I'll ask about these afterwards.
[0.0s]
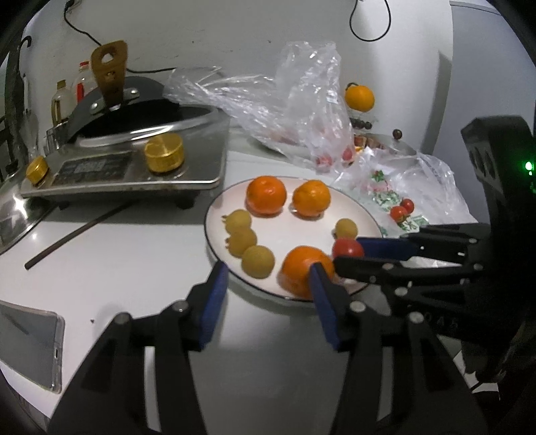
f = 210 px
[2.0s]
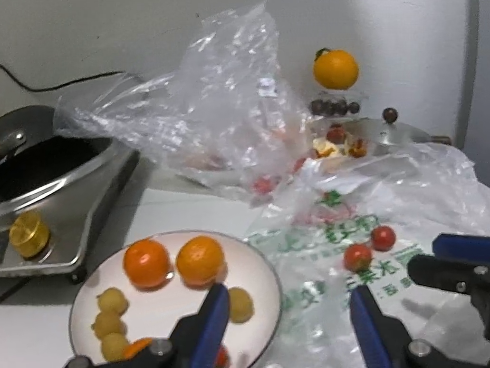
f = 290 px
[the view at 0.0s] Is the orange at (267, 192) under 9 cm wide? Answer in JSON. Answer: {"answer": true}
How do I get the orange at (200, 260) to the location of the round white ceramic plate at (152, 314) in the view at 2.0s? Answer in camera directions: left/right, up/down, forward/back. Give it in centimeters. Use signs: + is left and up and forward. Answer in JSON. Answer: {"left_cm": 4.3, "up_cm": -4.7, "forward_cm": -1.0}
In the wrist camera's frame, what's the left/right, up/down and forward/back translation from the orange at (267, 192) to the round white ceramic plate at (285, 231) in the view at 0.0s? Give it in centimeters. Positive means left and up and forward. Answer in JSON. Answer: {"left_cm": -1.9, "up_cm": -4.1, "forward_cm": 0.4}
